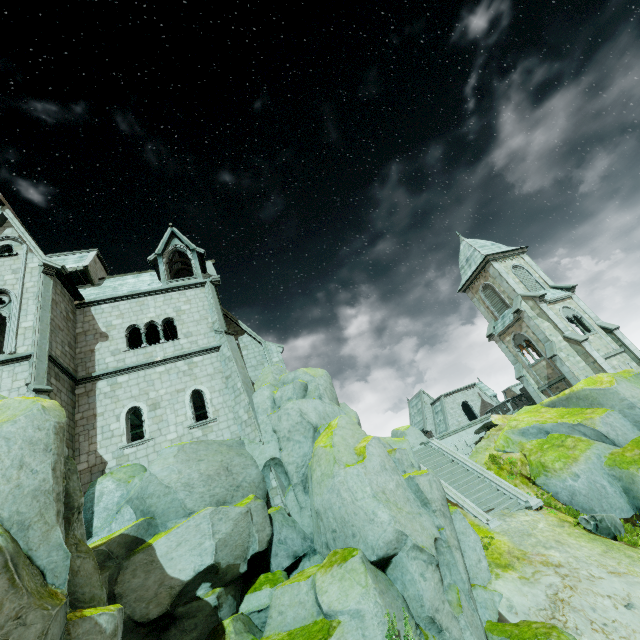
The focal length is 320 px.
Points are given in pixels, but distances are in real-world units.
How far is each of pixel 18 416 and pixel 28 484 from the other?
129 cm

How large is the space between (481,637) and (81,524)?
1168cm

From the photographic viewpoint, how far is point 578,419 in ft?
61.6

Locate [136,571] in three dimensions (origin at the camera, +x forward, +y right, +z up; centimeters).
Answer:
(997, -572, -783)

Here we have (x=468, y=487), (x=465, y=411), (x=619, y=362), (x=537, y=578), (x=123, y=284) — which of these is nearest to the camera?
(x=537, y=578)

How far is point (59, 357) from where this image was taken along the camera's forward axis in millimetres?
15711

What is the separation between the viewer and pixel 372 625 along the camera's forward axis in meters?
8.24

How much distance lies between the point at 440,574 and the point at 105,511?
1291cm

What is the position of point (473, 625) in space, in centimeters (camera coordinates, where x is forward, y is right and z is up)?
(977, 468, -932)

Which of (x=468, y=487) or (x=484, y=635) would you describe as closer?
(x=484, y=635)

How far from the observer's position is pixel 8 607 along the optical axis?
14.2ft

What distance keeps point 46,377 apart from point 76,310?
6779 mm

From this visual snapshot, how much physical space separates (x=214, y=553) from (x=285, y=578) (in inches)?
130

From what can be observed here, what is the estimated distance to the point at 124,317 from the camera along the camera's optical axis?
19.5m

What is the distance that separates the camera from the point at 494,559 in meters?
12.6

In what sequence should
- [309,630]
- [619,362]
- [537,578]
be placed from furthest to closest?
1. [619,362]
2. [537,578]
3. [309,630]

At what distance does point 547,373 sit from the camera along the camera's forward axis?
1112 inches

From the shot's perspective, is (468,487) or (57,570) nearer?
(57,570)

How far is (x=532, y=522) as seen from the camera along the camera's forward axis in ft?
47.2

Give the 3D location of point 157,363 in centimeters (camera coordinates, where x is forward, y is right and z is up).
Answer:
(1806, -917, -246)

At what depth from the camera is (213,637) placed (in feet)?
30.7

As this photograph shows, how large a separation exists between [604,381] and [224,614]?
23.6 metres
